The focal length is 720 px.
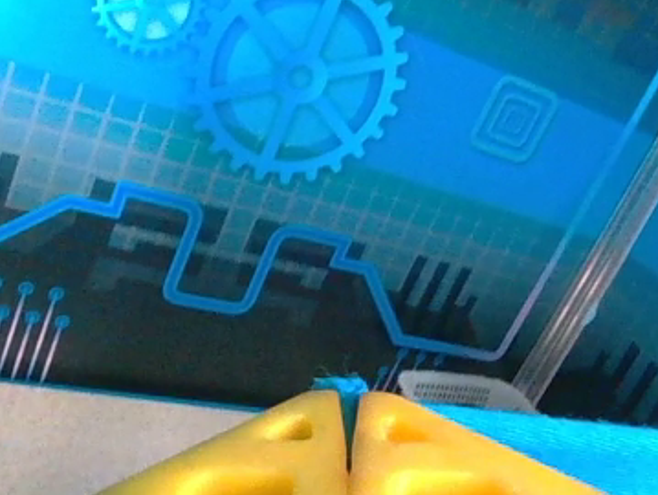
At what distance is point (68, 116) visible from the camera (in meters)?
0.810

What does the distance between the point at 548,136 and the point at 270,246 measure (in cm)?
44.1

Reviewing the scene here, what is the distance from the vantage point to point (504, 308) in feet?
3.903

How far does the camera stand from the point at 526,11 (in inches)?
36.48

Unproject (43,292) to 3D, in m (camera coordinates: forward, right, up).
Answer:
(0.910, -0.360, -0.055)

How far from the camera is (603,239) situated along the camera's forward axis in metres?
1.170

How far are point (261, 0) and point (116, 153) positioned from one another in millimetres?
251

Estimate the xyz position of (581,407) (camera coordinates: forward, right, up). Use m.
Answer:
(1.176, 0.409, -0.257)

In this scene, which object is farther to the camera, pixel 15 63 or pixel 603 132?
pixel 603 132

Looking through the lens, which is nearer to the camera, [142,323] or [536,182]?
[142,323]

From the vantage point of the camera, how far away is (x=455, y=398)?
119.4 cm

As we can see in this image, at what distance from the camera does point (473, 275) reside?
3.711 ft

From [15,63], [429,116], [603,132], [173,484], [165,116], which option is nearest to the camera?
[173,484]

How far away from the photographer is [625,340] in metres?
1.125

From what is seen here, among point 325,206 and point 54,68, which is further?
point 325,206

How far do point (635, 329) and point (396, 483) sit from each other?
45.23 inches

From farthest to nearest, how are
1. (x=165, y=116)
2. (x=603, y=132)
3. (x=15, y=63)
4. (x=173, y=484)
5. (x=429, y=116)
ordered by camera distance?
(x=603, y=132) > (x=429, y=116) > (x=165, y=116) > (x=15, y=63) > (x=173, y=484)

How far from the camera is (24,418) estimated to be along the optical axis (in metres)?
0.892

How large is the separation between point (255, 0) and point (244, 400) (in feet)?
1.959

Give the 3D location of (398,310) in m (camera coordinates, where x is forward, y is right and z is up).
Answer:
(1.115, 0.107, -0.095)

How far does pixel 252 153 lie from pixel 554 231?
0.522 metres

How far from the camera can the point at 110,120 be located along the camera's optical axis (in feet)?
2.716

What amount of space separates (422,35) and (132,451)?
640mm
